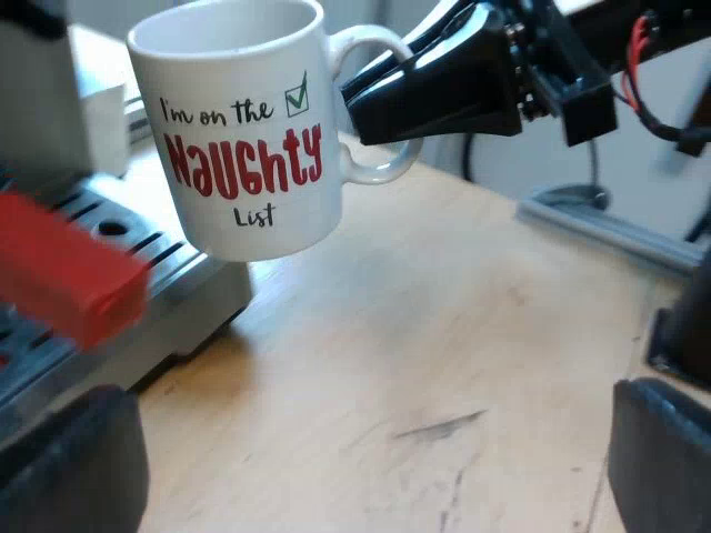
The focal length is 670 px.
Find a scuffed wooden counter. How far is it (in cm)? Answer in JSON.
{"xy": [444, 333], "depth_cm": 47.2}
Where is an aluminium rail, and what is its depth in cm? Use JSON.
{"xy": [606, 228], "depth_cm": 60.3}
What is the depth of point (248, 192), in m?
0.290
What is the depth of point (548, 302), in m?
0.527
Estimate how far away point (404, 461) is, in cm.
37.6
